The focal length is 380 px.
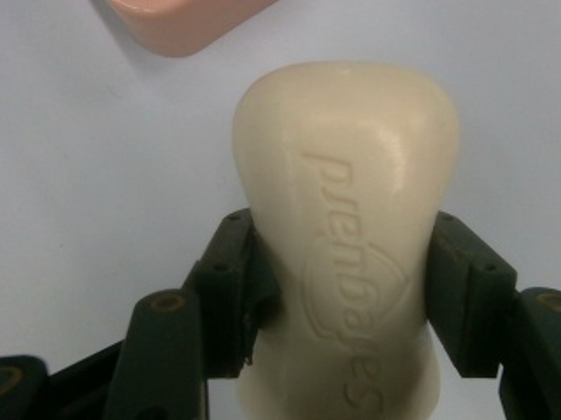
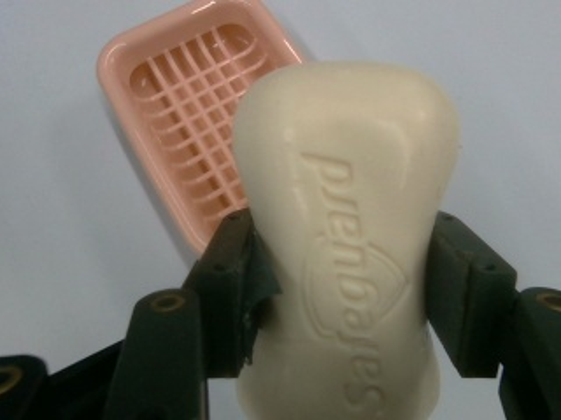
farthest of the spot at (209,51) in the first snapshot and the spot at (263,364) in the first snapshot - the spot at (209,51) in the first snapshot
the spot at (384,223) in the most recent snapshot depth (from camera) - 76 mm
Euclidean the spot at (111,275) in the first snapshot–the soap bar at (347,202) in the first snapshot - 127 mm
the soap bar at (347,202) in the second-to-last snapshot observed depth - 75 mm
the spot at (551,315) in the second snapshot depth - 61 mm
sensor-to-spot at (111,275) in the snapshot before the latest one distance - 165 mm
